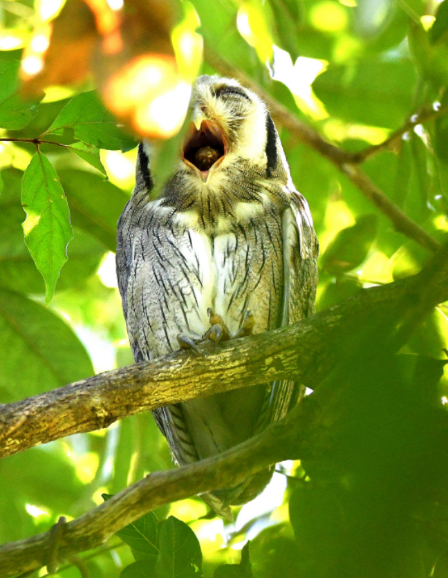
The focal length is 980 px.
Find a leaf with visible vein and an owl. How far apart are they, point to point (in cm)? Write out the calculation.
Leaf with visible vein: at (45, 219), depth ≈ 43.5 cm
Owl: at (217, 265), depth ≈ 58.1 cm
Offset in the image plane ≈ 7.8 cm
Depth offset = 58.1 - 43.5 = 14.6 cm
Distance = √(offset in the image plane² + depth offset²) = √(7.8² + 14.6²) = 16.6 cm
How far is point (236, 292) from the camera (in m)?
0.58
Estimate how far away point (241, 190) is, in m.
0.61
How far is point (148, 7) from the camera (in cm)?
27.8
